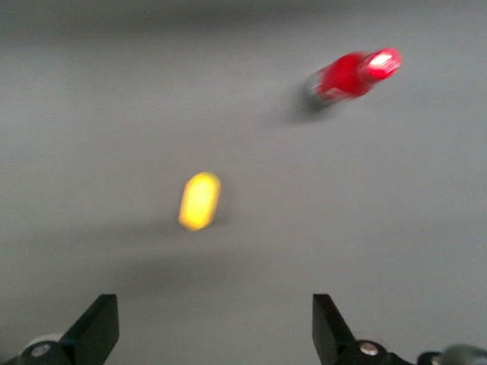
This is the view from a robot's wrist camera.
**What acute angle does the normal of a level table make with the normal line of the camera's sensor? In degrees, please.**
around 11 degrees

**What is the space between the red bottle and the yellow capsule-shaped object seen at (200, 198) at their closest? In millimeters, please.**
around 179mm

